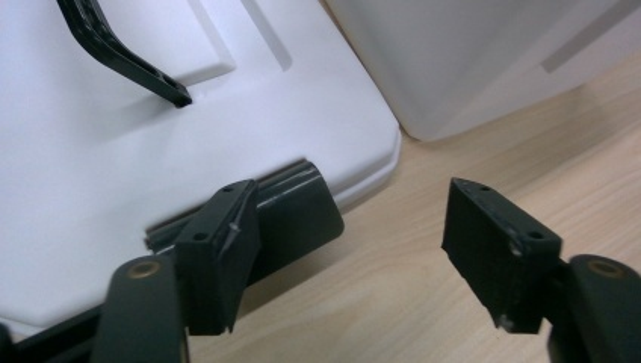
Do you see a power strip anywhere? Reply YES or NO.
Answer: NO
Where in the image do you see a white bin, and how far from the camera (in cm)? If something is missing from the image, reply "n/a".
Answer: [486, 62], 12 cm
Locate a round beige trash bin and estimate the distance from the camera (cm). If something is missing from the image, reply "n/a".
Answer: n/a
